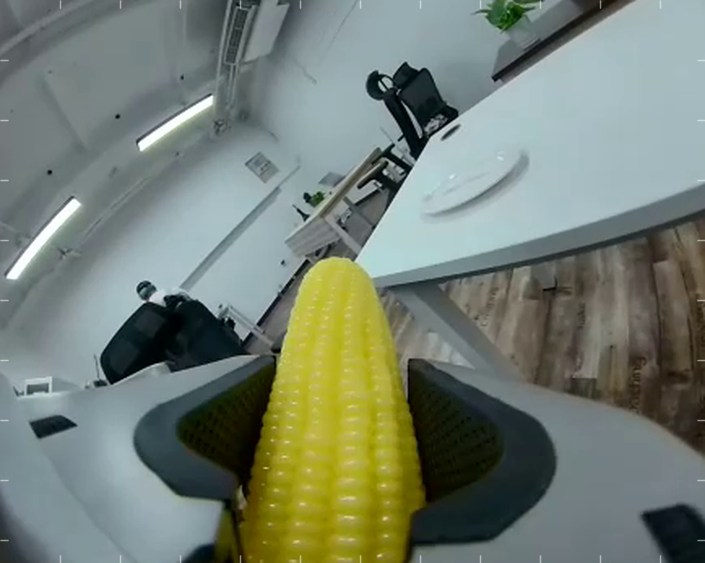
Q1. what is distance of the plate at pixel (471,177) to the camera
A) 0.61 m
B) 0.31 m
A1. B

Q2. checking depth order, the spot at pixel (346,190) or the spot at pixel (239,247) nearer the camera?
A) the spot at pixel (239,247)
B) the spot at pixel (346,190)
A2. B

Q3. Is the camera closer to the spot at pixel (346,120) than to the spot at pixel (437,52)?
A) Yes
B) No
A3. B

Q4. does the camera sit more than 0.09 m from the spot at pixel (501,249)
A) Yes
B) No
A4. A

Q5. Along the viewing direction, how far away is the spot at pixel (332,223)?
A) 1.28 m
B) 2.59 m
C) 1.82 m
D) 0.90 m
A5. C

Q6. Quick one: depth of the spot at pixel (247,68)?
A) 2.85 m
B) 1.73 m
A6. A

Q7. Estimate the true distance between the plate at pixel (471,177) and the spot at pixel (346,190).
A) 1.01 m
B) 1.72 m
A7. B

